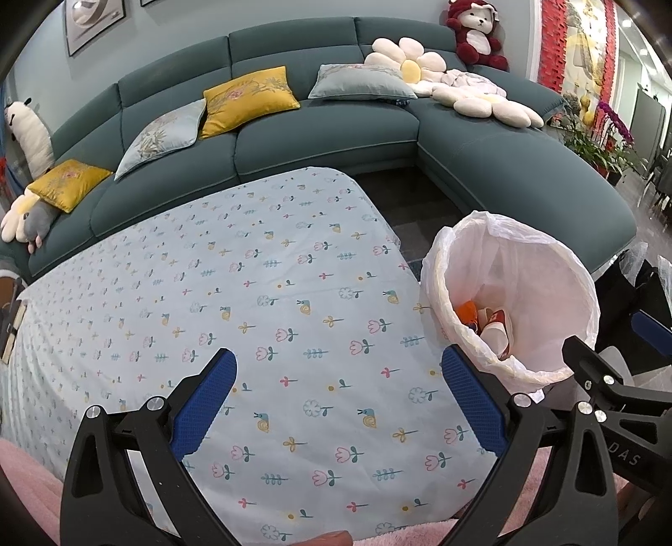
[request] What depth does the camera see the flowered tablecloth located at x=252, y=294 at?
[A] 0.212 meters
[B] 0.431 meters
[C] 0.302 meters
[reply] C
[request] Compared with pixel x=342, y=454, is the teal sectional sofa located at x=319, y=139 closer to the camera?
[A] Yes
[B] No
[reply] B
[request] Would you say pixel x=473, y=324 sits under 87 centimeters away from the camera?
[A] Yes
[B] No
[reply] A
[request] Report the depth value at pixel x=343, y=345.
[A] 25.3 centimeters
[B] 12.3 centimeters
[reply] A
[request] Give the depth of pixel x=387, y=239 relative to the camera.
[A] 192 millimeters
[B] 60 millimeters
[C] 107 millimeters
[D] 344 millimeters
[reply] D
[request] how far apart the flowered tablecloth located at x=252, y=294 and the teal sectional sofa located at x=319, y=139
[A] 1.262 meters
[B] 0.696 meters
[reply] B
